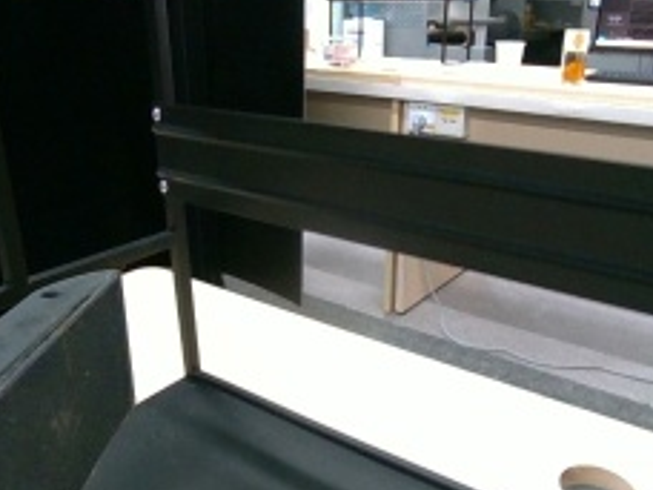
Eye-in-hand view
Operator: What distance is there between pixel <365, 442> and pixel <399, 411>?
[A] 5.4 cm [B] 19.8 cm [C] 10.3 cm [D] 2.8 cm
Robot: [A]
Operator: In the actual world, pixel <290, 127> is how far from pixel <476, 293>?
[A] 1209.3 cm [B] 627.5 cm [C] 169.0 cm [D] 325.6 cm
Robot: [C]
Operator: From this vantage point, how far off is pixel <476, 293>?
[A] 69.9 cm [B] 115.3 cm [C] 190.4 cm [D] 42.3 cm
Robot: [C]
